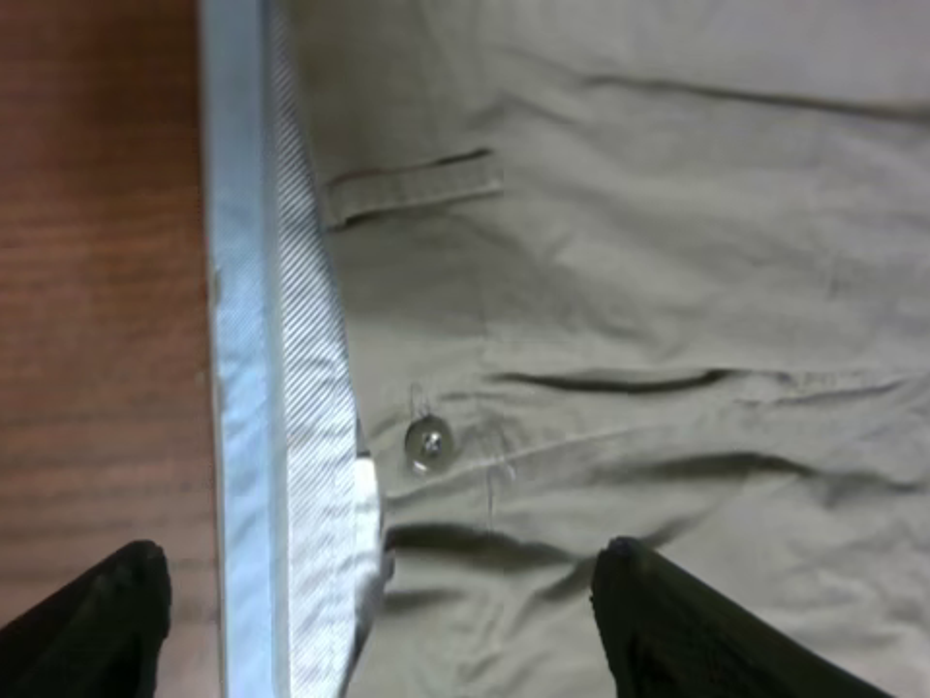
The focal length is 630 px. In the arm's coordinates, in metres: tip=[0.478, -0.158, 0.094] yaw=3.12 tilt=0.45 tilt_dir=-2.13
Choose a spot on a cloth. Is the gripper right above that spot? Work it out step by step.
Cloth: pixel (661, 202)
Spot straight below the gripper: (302, 438)
Gap right in the image ≈ 0.120 m
Gap up in the image ≈ 0.076 m
Image right, in the arm's axes = (cos(yaw), sin(yaw)) = (cos(3.12), sin(3.12)) = (-1.000, 0.022)
Image up, in the arm's axes = (-sin(yaw), cos(yaw)) = (-0.022, -1.000)
Move = gap right × image right + gap up × image up = 0.120 × (-1.000, 0.022) + 0.076 × (-0.022, -1.000) = (-0.122, -0.073) m
Target = tip + move = (0.478, -0.158) + (-0.122, -0.073) = (0.356, -0.231) m
Length of the move = √((-0.122)² + (-0.073)²) = 0.142 m
Lined up (within 0.02 m)? 0.142 ≥ 0.02, so no
